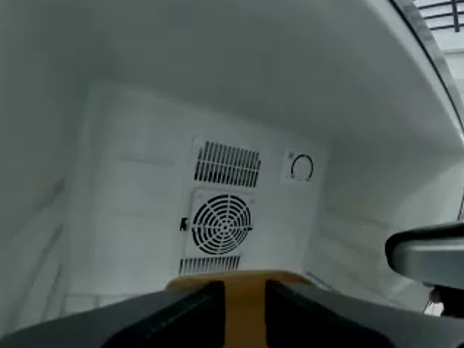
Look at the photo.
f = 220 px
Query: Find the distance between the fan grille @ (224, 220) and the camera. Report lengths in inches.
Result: 10.4 inches
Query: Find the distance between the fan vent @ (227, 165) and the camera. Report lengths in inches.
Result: 10.7 inches
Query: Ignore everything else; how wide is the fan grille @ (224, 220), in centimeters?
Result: 7.9 centimeters
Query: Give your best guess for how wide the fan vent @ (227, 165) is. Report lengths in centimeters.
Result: 4.5 centimeters
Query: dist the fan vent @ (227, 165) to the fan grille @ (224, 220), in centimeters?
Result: 6.7 centimeters
